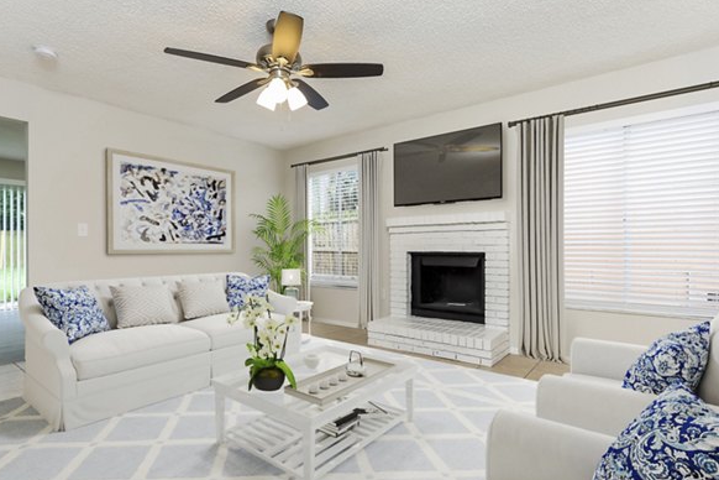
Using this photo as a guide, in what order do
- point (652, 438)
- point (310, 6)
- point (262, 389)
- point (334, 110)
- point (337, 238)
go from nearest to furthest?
point (652, 438)
point (262, 389)
point (310, 6)
point (334, 110)
point (337, 238)

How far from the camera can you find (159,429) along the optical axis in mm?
2360

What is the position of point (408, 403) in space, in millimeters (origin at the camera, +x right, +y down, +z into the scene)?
(303, 1016, 2461)

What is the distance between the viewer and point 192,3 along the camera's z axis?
8.02 feet

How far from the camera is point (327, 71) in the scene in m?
2.56

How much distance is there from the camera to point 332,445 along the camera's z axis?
208 cm

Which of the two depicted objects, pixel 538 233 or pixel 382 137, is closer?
pixel 538 233

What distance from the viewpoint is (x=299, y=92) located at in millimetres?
2731

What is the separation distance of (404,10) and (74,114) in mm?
3451

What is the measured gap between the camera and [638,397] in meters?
1.39

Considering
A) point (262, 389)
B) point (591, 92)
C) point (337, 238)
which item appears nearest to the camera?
point (262, 389)

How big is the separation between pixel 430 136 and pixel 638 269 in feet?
7.97

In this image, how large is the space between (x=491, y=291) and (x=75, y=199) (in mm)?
4319

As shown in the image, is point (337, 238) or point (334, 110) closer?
point (334, 110)

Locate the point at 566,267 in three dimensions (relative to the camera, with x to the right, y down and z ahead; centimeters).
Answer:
(204, 27, 392)

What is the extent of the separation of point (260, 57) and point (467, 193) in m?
2.55

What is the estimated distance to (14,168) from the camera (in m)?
6.38

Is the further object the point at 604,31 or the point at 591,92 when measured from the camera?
the point at 591,92

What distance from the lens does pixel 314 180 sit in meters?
5.90

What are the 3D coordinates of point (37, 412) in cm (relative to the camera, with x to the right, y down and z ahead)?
(-209, 112, 258)

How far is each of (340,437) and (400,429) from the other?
0.41 metres

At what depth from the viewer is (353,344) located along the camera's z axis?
4.39 metres

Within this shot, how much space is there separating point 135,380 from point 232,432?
91cm
